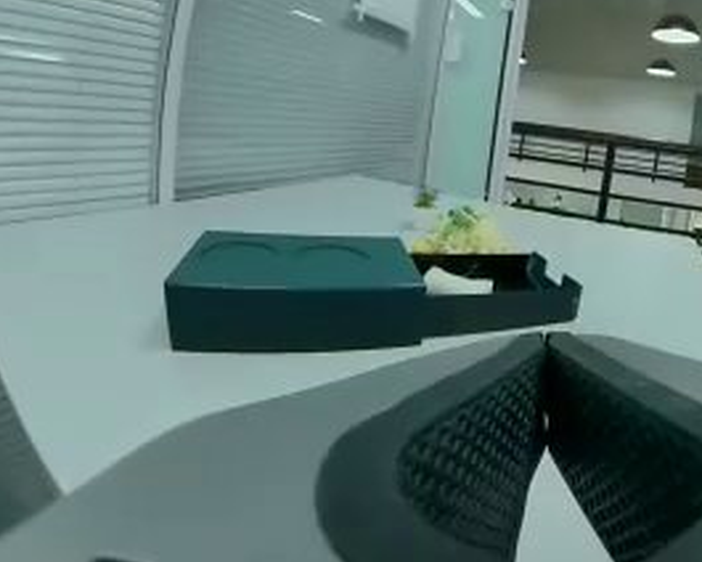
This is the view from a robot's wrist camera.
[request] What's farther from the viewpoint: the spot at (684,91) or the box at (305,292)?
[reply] spot at (684,91)
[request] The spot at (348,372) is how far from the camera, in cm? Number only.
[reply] 41.2
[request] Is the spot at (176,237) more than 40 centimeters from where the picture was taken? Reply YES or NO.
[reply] YES
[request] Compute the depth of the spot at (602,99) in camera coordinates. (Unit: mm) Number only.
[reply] 3095
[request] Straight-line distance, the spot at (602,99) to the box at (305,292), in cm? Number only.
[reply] 399.4
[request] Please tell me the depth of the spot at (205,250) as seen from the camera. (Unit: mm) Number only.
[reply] 480
